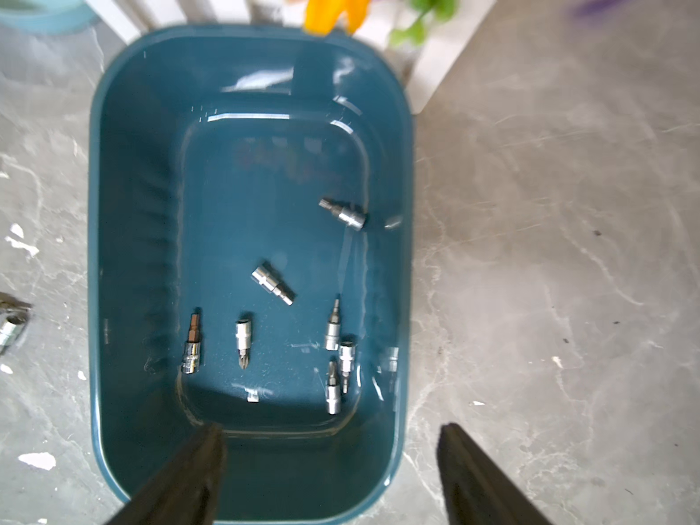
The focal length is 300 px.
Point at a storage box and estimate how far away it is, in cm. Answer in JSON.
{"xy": [136, 231], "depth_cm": 18.1}
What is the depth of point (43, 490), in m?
0.224
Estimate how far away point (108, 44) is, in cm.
21.3
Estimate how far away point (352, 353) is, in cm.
21.6
